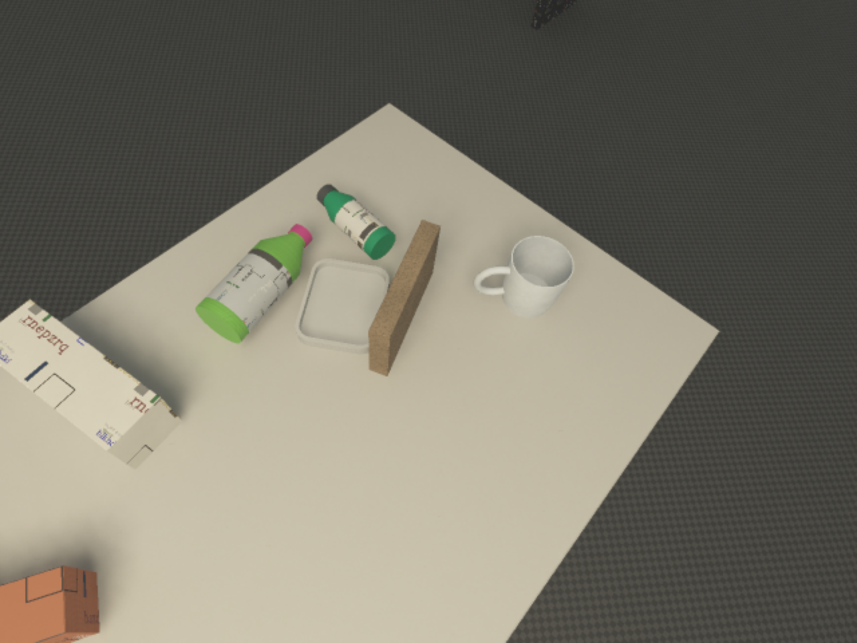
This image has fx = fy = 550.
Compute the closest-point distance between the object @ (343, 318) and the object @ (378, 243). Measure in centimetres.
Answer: 1.2 cm.
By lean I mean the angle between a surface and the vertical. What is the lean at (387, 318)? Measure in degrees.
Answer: 90 degrees.
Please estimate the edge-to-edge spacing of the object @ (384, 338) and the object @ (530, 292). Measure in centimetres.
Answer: 5.8 cm.
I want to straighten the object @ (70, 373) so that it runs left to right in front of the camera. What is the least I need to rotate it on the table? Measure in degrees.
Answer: 34 degrees.
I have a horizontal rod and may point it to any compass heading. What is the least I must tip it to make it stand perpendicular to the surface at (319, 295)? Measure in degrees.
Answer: 89 degrees.
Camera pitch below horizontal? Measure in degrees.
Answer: 60 degrees.
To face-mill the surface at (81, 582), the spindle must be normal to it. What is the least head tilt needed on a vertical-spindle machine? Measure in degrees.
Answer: 90 degrees.
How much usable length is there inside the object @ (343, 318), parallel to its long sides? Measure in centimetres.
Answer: 11.5 cm.
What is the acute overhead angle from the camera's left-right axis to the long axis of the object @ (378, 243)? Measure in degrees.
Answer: 46 degrees.
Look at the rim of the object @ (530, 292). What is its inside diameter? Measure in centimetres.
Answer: 7.5 cm.
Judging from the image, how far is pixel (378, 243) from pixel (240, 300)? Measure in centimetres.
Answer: 19.2 cm.
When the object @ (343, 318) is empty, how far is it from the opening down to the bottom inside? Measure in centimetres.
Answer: 1.2 cm.
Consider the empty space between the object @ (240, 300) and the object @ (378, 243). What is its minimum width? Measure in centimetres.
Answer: 4.4 cm.
